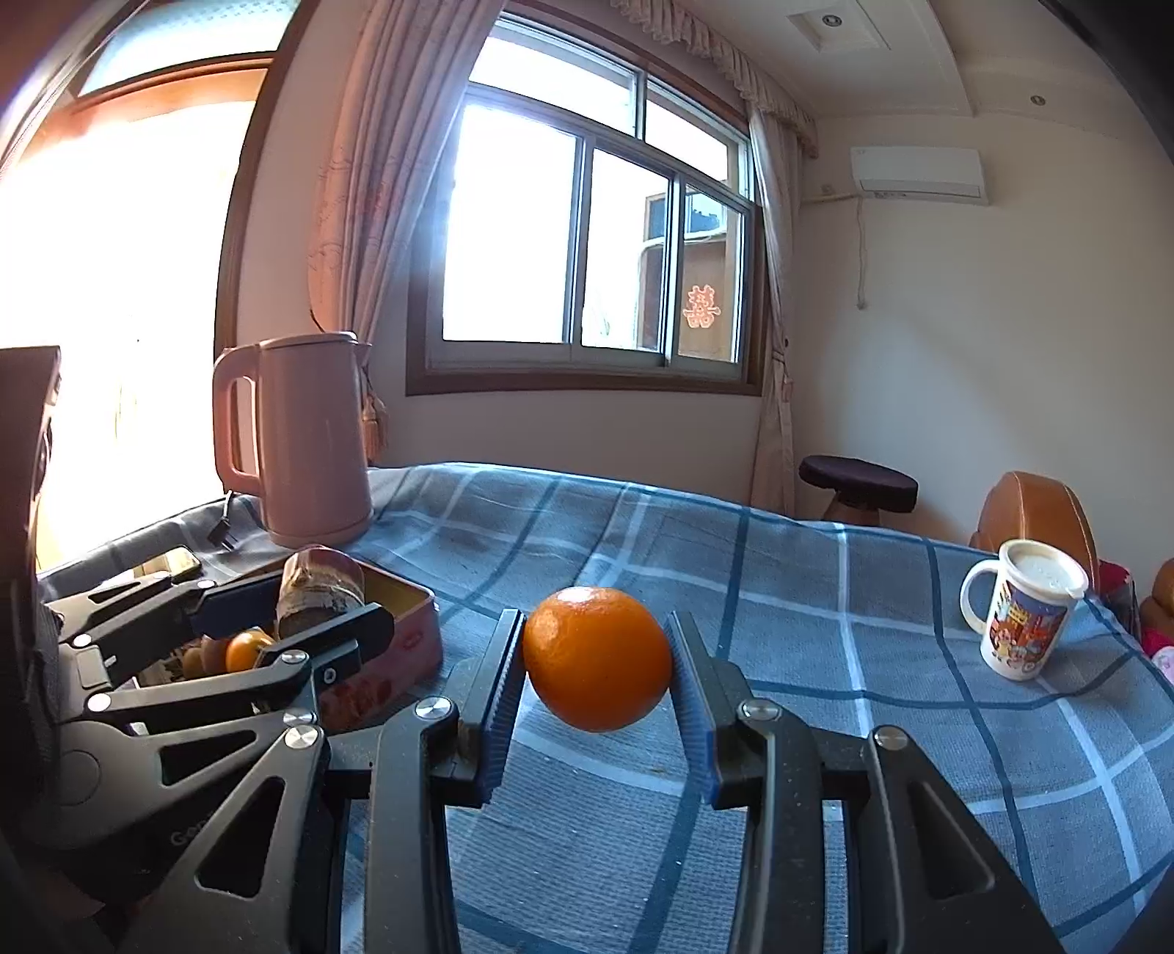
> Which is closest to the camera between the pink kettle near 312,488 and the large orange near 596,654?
The large orange.
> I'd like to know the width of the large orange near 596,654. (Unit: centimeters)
That'd be about 3.3 centimeters.
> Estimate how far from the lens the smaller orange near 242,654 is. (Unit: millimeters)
170 millimeters.
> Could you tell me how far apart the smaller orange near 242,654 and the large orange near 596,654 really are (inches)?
Roughly 7.9 inches.
